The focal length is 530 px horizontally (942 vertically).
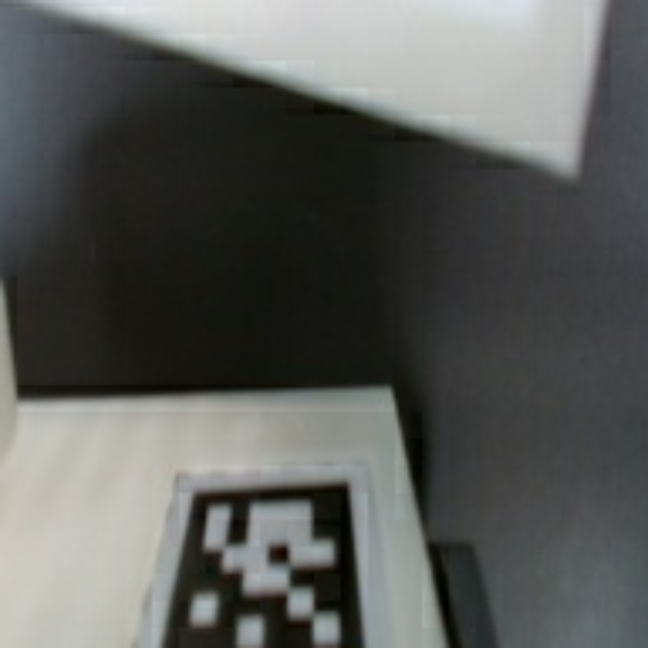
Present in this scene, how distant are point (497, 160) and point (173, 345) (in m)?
0.052

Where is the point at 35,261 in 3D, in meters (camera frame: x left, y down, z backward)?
(0.044, -0.005, -0.082)

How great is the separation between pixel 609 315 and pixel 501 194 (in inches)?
0.83

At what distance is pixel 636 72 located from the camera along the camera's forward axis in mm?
77

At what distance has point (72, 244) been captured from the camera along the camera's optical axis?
0.081 metres

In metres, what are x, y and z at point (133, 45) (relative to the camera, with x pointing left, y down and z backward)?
(0.027, -0.022, -0.075)

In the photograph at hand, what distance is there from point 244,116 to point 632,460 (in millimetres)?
70

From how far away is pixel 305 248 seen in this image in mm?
82

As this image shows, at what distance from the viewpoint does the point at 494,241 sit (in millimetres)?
81

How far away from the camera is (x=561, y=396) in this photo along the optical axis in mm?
87

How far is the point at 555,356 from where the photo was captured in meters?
0.085

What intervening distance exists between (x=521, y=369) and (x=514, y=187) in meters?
0.017

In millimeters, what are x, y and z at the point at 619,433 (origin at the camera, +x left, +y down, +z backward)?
(-48, 10, -88)

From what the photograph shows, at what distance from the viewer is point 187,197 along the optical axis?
0.263 ft

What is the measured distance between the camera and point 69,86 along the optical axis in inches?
3.02

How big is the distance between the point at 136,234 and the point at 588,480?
0.251ft

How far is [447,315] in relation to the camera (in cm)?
8.4

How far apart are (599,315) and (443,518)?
0.030 m
